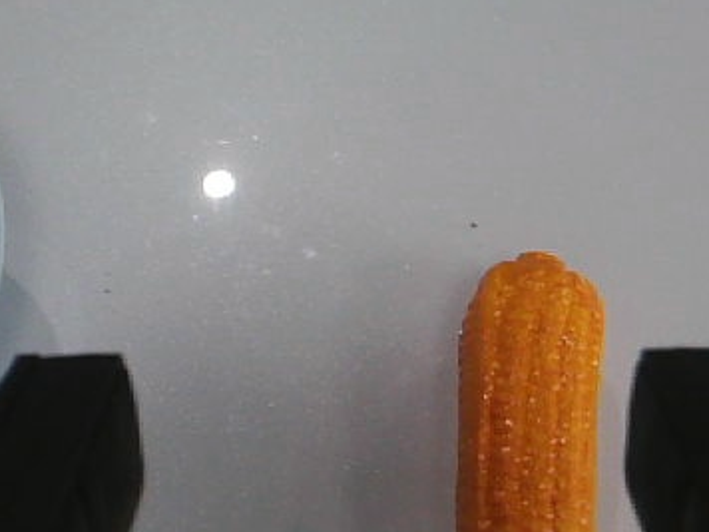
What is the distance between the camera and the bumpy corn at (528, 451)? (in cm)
Around 29.7 centimeters.

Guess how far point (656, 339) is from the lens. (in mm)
Around 361 millimeters.

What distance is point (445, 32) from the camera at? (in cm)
Around 42.6 centimeters.

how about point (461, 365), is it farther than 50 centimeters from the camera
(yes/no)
No.

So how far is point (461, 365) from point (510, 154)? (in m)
Around 0.111 meters.

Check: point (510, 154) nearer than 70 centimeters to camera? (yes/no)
Yes.

